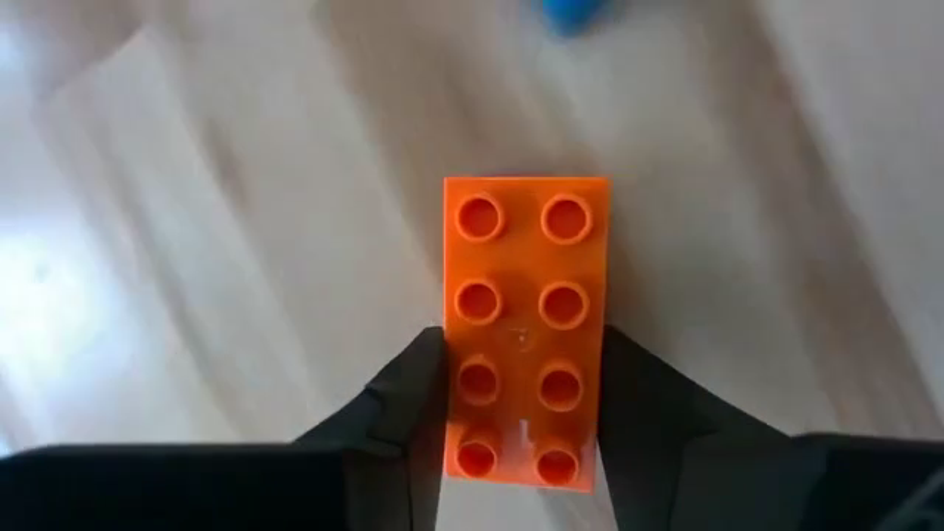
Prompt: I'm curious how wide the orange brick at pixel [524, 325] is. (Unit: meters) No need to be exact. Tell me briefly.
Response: Maybe 0.03 m.

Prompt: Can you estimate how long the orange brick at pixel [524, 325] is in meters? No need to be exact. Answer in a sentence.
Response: It comes to about 0.06 m.

